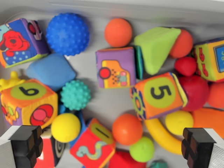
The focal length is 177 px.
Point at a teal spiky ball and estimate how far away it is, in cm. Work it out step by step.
Position in the image: (75, 95)
Endpoints: (65, 107), (84, 84)
Apparent span = sqrt((84 - 65)^2 + (107 - 84)^2) = 30 px
Actual span: about 6.6 cm
Depth = focal length * actual span / apparent span = 177 * 6.6 / 30 = 38.9 cm
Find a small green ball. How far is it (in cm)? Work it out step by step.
Position in the image: (141, 149)
Endpoints: (133, 158), (153, 143)
Apparent span = sqrt((153 - 133)^2 + (158 - 143)^2) = 25 px
Actual span: about 5.9 cm
Depth = focal length * actual span / apparent span = 177 * 5.9 / 25 = 41.8 cm
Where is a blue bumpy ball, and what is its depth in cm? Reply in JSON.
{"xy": [67, 34], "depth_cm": 33.4}
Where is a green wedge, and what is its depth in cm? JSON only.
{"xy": [157, 47], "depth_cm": 33.5}
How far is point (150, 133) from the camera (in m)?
0.436
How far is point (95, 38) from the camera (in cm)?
41.2
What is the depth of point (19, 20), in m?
0.334
